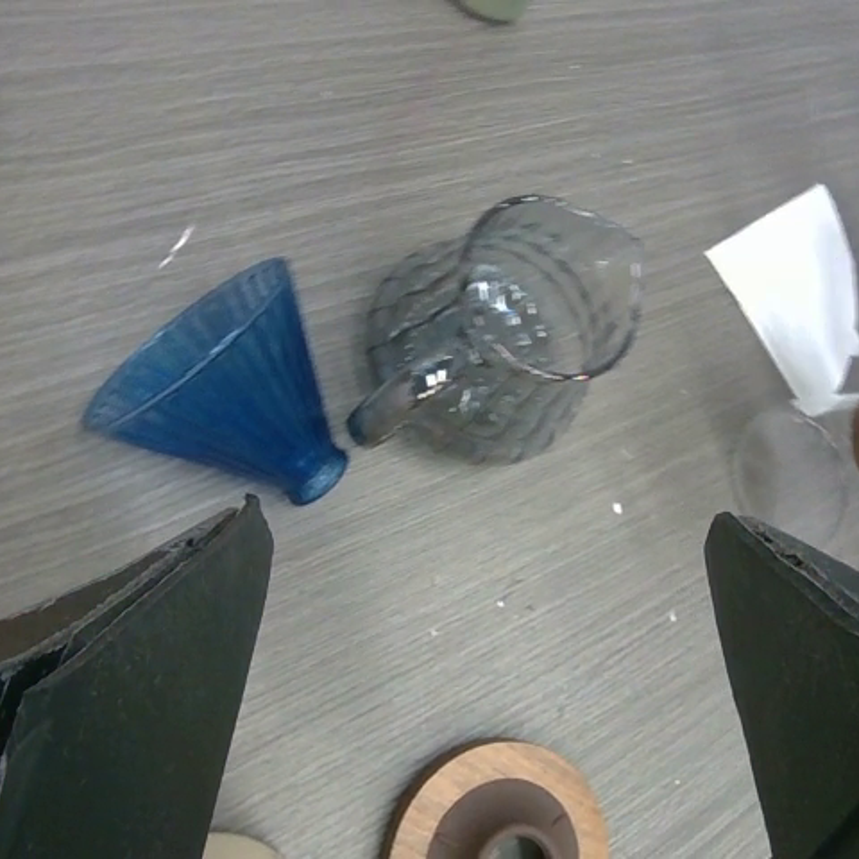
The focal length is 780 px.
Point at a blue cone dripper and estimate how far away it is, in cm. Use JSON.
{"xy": [222, 385], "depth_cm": 27.0}
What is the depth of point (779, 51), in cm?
53.5
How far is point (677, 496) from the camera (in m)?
0.413
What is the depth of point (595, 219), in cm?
31.6
